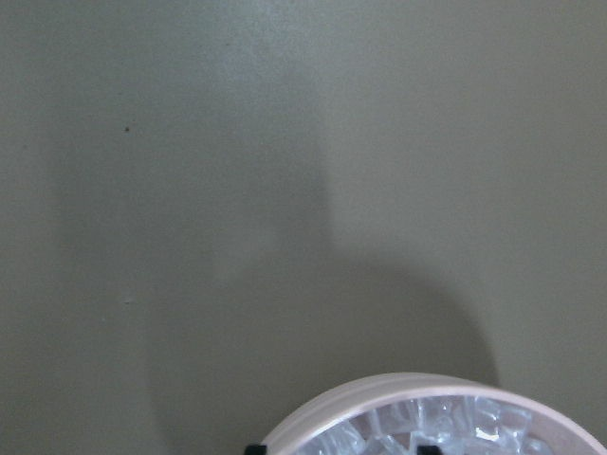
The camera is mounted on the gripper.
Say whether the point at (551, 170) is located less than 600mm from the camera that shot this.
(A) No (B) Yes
B
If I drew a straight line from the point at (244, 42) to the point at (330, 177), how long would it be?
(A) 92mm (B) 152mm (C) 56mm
A
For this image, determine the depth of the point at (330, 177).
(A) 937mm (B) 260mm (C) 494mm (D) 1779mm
B
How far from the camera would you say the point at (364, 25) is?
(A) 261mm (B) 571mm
A
